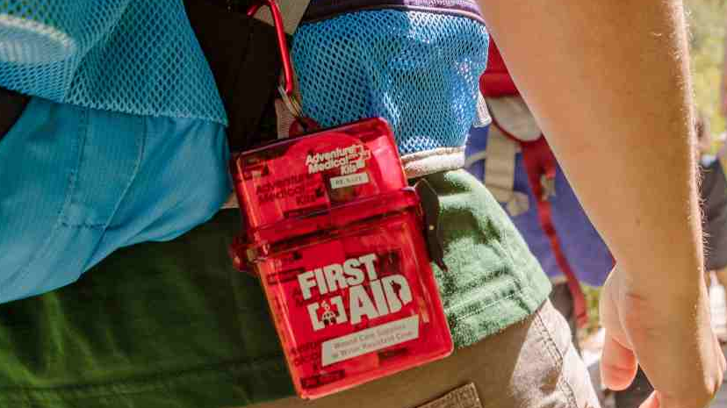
Before I do anything, I need to know how wide the translucent red plastic case at pixel (340, 256) is.
9.5cm.
Looking at this picture, how long is the translucent red plastic case at pixel (340, 256)?
14.5cm.
The red carabiner at pixel (280, 42) is how far from the translucent red plastic case at pixel (340, 256)?
12.7cm.
